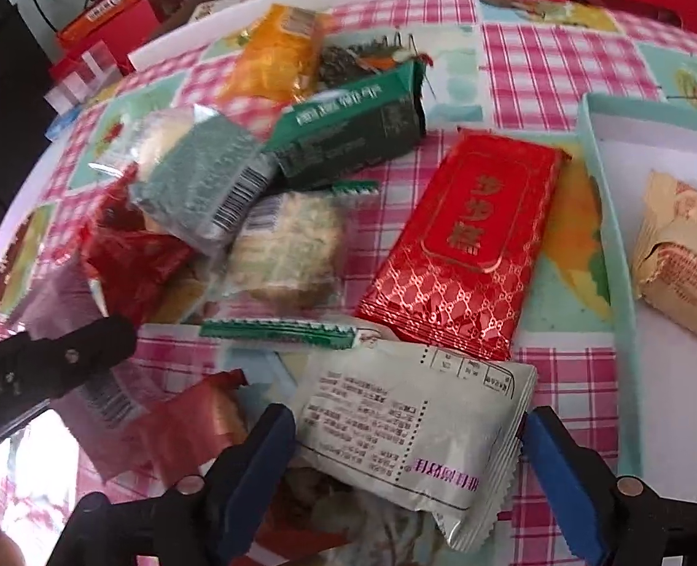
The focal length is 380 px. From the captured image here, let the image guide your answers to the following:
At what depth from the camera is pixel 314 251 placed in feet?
0.475

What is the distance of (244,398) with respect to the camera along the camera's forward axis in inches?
5.84

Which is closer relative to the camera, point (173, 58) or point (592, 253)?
point (592, 253)

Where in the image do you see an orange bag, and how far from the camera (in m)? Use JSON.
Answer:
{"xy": [276, 53], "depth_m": 0.202}

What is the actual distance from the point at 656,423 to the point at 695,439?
0.81 inches

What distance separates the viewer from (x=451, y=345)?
0.420ft

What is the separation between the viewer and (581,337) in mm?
122

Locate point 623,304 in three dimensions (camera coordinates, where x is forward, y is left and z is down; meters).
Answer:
(0.102, -0.092, 0.006)

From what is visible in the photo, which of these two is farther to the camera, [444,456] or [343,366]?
[343,366]

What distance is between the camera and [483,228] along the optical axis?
0.142 m

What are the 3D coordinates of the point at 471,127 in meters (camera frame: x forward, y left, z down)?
(0.187, -0.065, -0.087)

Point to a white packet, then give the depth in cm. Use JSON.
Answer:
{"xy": [399, 390], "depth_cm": 11.4}

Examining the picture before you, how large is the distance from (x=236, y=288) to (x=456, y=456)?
0.123m

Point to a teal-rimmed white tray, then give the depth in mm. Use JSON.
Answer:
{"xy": [602, 169], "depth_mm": 120}

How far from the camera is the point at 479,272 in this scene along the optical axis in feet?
0.443

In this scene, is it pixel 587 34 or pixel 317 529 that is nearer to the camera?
pixel 317 529

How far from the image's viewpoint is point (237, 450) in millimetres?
87

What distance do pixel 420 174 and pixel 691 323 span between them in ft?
0.459

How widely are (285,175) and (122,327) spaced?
100 mm

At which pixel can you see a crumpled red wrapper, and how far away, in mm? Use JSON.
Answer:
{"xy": [196, 427], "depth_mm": 121}

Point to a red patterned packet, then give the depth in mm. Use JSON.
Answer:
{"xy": [473, 242], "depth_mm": 141}

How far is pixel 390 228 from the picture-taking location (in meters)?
0.168
